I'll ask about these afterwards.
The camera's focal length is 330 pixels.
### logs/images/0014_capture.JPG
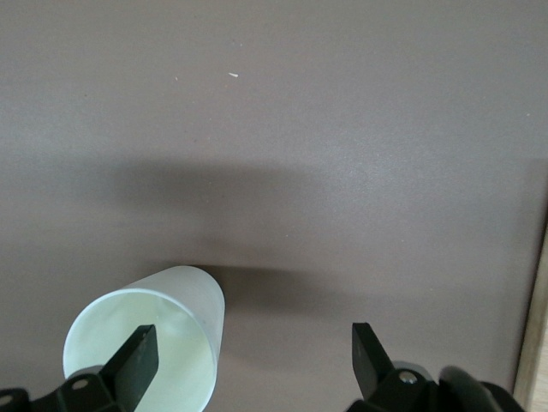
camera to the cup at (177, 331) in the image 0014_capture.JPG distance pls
Roughly 24.0 centimeters
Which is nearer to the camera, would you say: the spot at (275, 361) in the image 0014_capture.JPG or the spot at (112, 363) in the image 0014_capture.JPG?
The spot at (112, 363) in the image 0014_capture.JPG
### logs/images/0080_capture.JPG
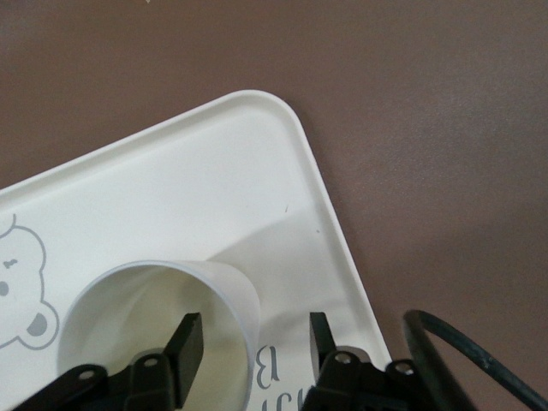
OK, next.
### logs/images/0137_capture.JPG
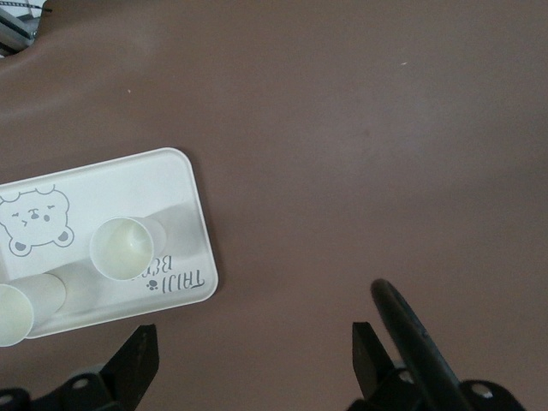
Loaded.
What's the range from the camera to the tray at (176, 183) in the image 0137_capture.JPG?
Roughly 46.3 centimeters
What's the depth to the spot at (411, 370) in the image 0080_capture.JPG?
Roughly 10.3 centimeters
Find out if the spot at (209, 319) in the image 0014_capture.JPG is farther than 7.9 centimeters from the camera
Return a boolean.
True
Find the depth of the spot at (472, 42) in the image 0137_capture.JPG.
Roughly 45.6 centimeters
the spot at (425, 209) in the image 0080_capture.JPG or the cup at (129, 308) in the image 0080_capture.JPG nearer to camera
The cup at (129, 308) in the image 0080_capture.JPG
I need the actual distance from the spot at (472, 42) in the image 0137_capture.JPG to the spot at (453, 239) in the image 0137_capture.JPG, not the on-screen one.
Roughly 27.7 centimeters
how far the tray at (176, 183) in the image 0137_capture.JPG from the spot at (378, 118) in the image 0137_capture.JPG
Roughly 29.8 centimeters
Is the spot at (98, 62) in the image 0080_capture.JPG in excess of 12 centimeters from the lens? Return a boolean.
True
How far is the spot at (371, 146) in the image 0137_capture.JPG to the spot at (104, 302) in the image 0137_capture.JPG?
Roughly 44.3 centimeters
